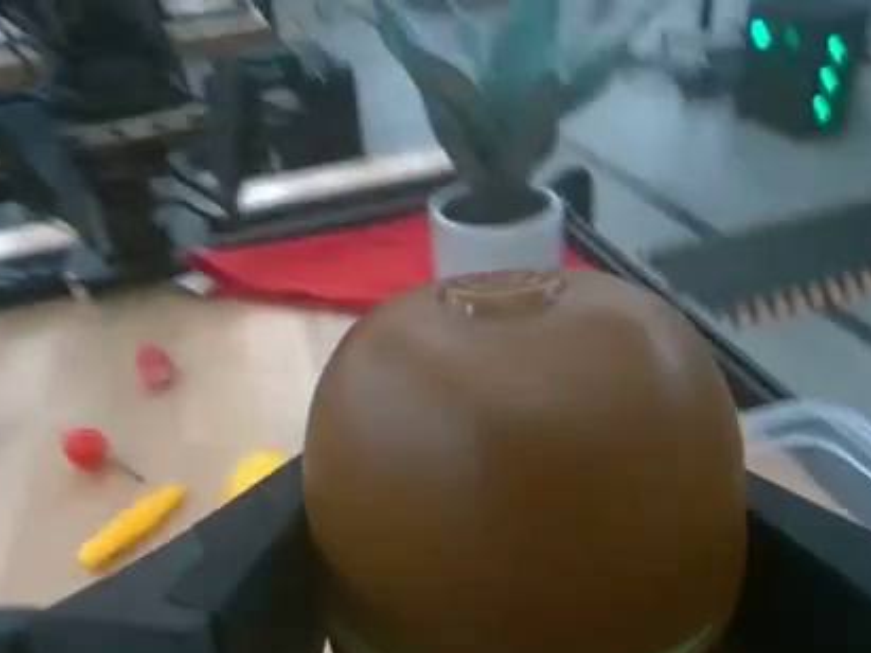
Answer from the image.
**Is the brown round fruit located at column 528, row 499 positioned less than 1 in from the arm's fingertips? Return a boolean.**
false

